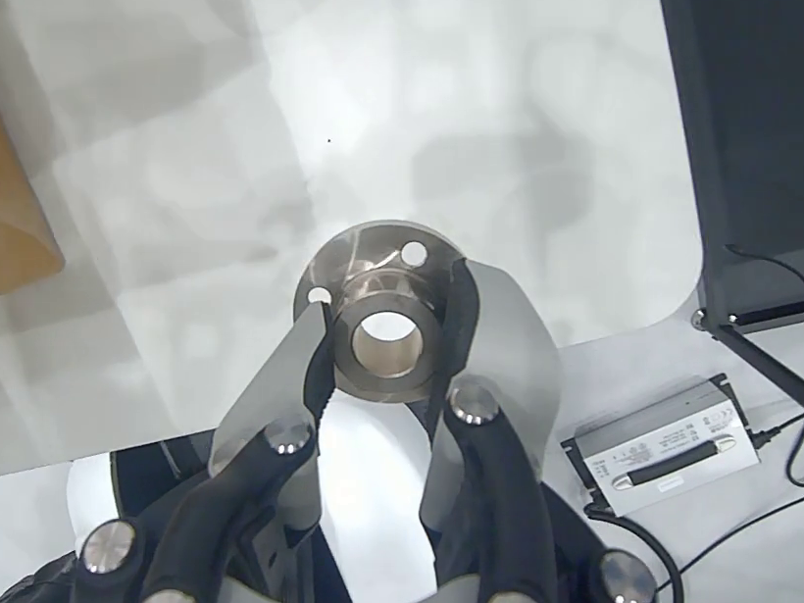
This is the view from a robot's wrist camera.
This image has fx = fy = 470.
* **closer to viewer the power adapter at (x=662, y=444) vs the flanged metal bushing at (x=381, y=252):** flanged metal bushing
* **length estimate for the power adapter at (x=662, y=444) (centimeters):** 26
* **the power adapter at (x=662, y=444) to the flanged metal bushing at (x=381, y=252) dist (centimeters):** 82
